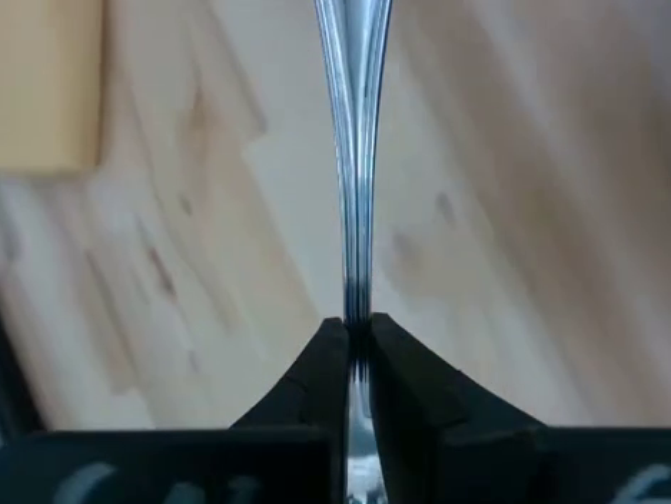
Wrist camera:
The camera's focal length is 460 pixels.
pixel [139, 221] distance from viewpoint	0.270 m
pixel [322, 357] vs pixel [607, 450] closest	Pixel [607, 450]
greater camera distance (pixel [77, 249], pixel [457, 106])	Pixel [77, 249]
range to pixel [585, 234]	0.197 m
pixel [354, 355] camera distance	0.095 m
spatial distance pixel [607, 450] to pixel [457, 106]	0.194 m
